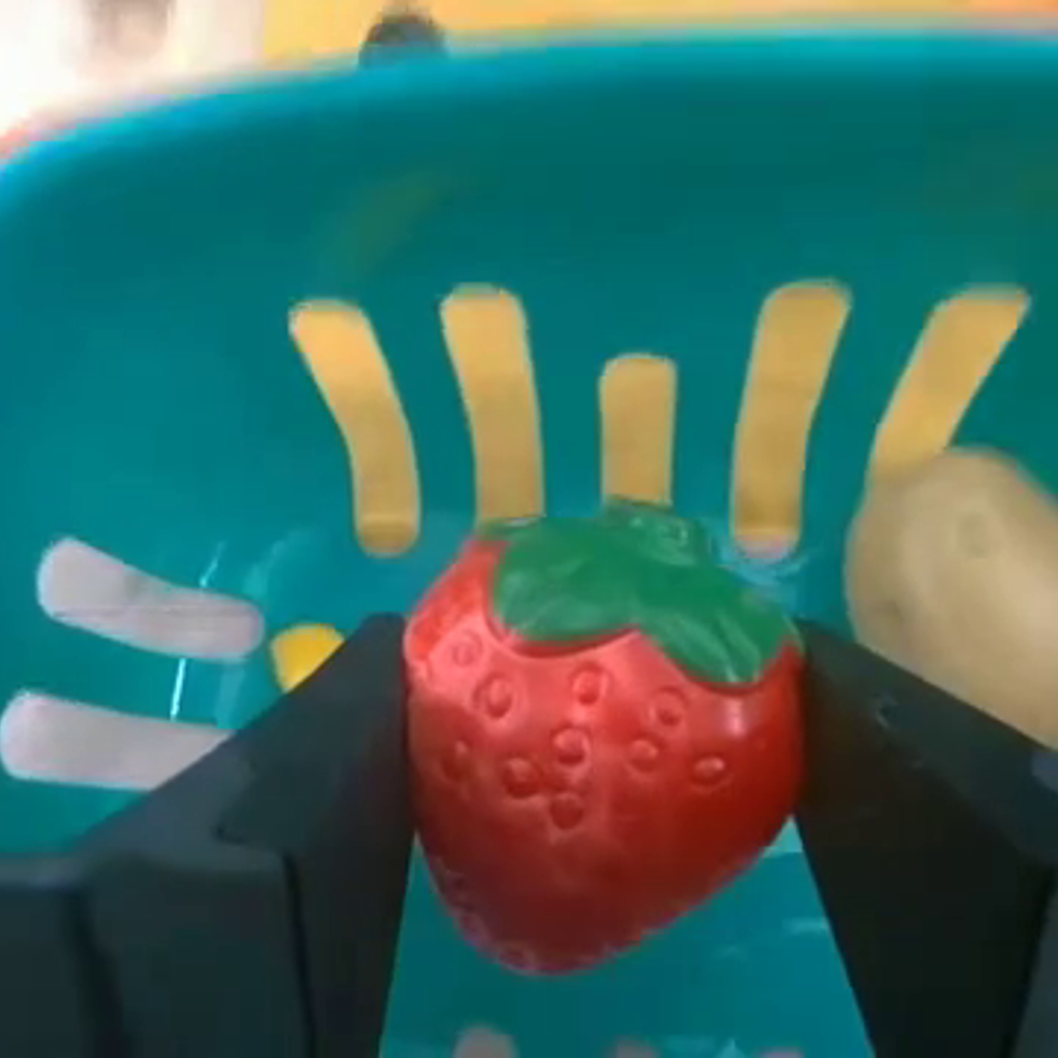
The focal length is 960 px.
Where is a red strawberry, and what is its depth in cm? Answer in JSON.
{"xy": [601, 650], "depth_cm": 8.7}
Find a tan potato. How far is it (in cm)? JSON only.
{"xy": [1000, 598], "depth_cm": 15.8}
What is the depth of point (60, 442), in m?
0.158
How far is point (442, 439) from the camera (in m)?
0.193
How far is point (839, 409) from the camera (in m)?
0.179
